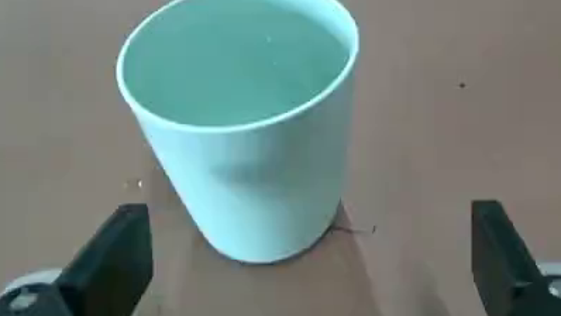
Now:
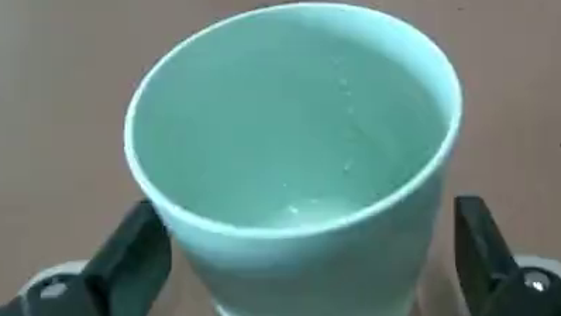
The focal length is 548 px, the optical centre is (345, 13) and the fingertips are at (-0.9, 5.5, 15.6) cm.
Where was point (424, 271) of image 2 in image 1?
[345, 179]
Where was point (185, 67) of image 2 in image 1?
[158, 33]
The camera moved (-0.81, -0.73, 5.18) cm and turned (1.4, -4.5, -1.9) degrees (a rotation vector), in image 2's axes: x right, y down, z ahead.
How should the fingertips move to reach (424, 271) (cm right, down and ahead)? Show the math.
In image 1: (345, 179)
Lens distortion: small
With the camera's turn undone = (345, 179) rotated by (-1.4, 4.5, 1.9) degrees = (382, 195)
Shift in y = 195 - 271 = -76 px
Pixels from centre = 195 - 13 = 182 px
Depth = (focal length * move down - pixels from centre * move ahead) / shift = (548 * (-0.73) - 182 * 5.18) / (-76) = (-400.04 - 942.76) / (-76) = -1342.8 / (-76) = 17.7 cm
Right of the camera = (x - centre x) * depth / focal length = (424 - 345) * 17.7 / 548 = 2.6 cm
Down from the camera = (y - centre y) * depth / focal length = (271 - 13) * 17.7 / 548 = 8.3 cm
From the fingertips = (right, down, depth) - fingertips = (2.6, 8.3, 17.7) - (-0.9, 5.5, 15.6) = (3.5, 2.8, 2.1) cm
Would closing now pinch that exact spot? no
